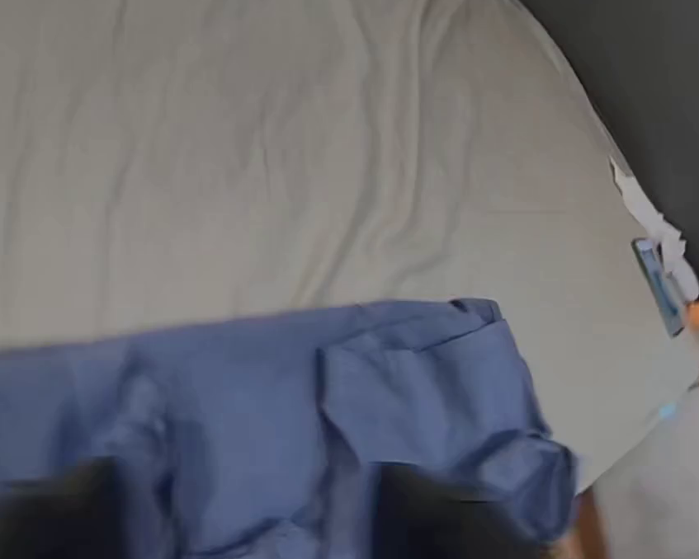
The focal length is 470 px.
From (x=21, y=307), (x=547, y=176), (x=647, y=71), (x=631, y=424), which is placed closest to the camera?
(x=21, y=307)

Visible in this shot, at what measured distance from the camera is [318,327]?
292mm

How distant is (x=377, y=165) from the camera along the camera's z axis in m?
0.40

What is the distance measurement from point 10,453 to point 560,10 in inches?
45.91

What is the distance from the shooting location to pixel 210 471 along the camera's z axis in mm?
216

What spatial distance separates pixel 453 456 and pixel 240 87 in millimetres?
316

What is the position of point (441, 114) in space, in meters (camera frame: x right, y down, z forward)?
(0.108, -0.182, 0.505)

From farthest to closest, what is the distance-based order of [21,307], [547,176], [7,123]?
[547,176]
[7,123]
[21,307]

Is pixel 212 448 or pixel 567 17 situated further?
pixel 567 17

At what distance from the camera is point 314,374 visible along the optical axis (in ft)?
0.90

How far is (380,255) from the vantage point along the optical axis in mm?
355

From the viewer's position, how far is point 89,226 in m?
0.24

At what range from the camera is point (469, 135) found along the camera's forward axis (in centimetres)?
52.2

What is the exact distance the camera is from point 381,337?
1.014ft

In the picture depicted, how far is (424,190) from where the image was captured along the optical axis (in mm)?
422

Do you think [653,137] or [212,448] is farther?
[653,137]

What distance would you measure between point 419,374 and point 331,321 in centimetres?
6.7

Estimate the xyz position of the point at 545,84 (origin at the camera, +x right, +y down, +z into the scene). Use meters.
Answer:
(0.384, -0.355, 0.802)

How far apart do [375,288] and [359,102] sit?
0.19 m

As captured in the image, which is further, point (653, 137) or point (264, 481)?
point (653, 137)

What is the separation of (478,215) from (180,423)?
34.6cm

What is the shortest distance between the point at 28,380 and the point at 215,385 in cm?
9.8

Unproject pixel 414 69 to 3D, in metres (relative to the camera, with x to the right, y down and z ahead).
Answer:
(0.085, -0.245, 0.521)
